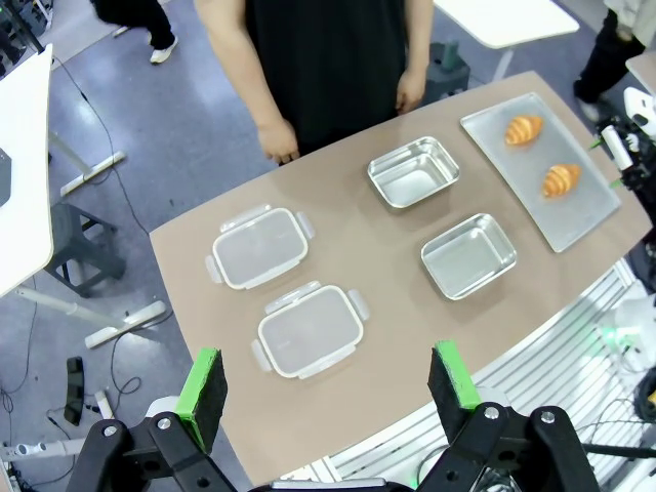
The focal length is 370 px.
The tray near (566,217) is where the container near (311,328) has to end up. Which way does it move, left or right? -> Right.
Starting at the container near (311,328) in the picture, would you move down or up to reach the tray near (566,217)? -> Up.
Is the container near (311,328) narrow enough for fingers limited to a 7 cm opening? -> No.
